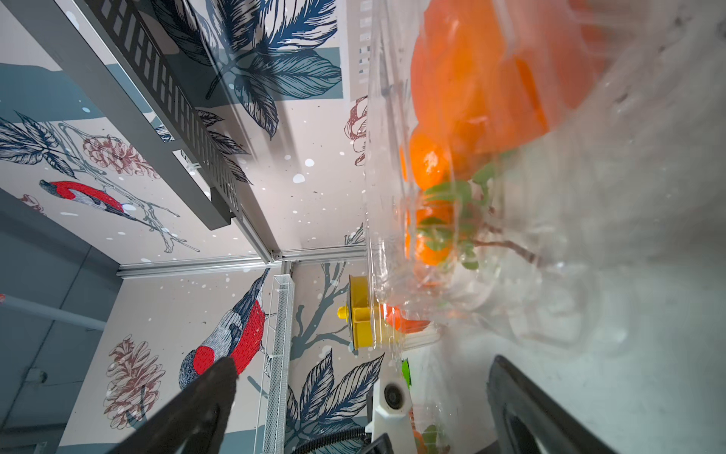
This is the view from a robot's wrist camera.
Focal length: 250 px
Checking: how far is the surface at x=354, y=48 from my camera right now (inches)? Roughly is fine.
The camera is 16 inches from the surface at x=354, y=48.

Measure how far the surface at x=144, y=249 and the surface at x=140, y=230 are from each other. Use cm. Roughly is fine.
11 centimetres or so.

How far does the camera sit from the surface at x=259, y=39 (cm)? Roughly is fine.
I'd say 40 centimetres.

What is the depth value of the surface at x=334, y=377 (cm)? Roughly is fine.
Around 76 centimetres.

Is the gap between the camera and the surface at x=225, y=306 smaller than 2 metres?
Yes.

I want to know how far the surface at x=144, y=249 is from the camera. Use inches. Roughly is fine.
Roughly 33 inches from the viewpoint.

